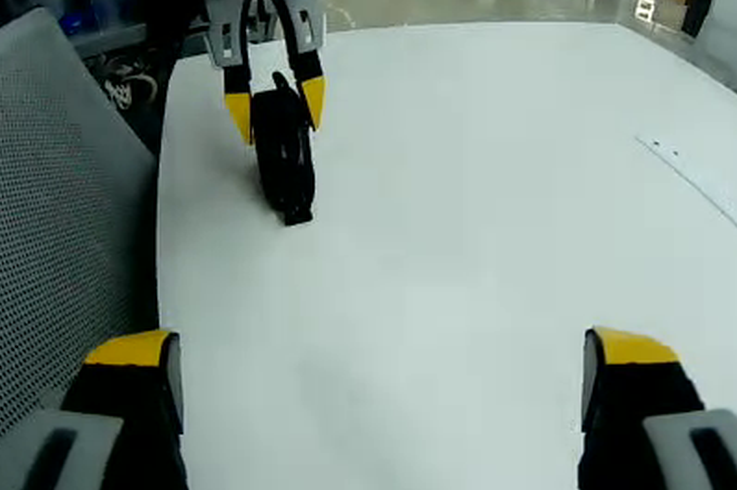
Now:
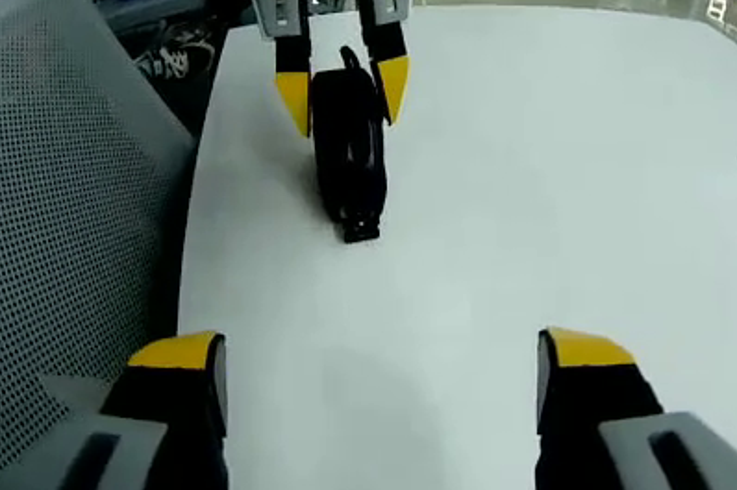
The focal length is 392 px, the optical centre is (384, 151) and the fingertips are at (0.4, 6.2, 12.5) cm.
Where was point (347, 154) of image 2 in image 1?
[281, 153]
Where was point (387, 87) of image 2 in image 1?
[310, 101]
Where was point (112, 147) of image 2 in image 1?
[90, 166]
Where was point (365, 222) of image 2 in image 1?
[300, 207]
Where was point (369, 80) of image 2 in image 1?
[296, 96]
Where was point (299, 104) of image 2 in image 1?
[243, 117]
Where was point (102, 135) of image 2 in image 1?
[82, 156]
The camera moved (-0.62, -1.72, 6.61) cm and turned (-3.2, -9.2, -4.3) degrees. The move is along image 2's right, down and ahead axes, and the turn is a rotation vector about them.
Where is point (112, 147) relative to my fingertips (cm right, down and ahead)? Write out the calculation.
In image 1: (90, 166)
Lens distortion: too large to triangulate
Estimated depth ≈ 23.6 cm
Right of the camera ≈ -19.9 cm
Down from the camera ≈ -0.3 cm
From the fingertips = (right, down, depth) − fingertips = (-19.9, -0.3, 23.6) − (0.4, 6.2, 12.5) = (-20.3, -6.5, 11.1) cm
Is that point where the fingertips would close? no
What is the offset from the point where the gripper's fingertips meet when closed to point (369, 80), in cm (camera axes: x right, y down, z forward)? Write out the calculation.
In image 1: (296, 96)
Lens distortion: small
Without the rotation = (296, 96) rotated by (3.2, 9.2, 4.3) degrees = (365, 71)
Disparity in y = 71 − 80 = -9 px, too small to triangulate
Estimated depth ≈ 25.1 cm
Right of the camera = (x − centre x) × depth ÷ focal length = (369 − 384) × 25.1 ÷ 392 = -1.0 cm
Down from the camera = (y − centre y) × depth ÷ focal length = (80 − 151) × 25.1 ÷ 392 = -4.5 cm
From the fingertips = (right, down, depth) − fingertips = (-1.0, -4.5, 25.1) − (0.4, 6.2, 12.5) = (-1.4, -10.7, 12.6) cm
Is that point where the fingertips would close? no
